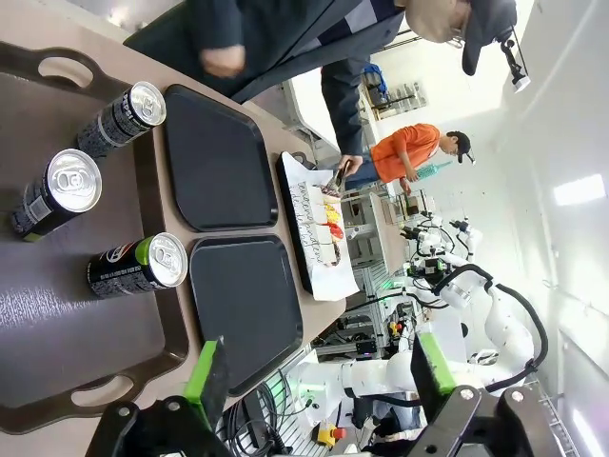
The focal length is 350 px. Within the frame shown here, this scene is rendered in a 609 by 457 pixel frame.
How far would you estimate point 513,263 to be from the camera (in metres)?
4.650

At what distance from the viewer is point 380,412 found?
8.913 feet

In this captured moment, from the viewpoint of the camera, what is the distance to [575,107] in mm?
2703

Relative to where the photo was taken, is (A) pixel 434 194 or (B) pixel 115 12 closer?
(B) pixel 115 12

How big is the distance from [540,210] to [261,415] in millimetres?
4669

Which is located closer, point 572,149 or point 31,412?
point 31,412

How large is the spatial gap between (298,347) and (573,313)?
4.345 meters

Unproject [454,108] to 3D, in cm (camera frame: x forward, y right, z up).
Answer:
(443.2, 215.9, 180.1)

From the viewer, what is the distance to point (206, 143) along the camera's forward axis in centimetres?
60.0

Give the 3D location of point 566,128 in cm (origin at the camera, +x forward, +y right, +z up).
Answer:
(297.4, 296.8, 119.1)

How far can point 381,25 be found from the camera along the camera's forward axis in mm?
660

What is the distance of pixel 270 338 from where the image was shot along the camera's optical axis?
0.659m

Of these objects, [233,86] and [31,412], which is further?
[233,86]

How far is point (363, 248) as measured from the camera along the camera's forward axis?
129.27 inches

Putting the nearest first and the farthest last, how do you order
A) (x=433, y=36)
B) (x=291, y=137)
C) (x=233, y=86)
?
(x=433, y=36), (x=233, y=86), (x=291, y=137)

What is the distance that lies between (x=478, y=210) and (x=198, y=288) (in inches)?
202.13

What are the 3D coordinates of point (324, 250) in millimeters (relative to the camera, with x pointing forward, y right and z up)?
(964, 58, -49)

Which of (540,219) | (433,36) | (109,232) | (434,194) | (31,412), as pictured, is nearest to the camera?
(31,412)

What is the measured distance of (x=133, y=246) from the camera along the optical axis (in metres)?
0.294

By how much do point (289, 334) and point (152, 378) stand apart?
1.322ft

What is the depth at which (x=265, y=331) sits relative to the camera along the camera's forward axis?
64.5cm

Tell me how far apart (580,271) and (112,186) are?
448.7 cm

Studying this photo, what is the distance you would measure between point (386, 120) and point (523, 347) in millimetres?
4426
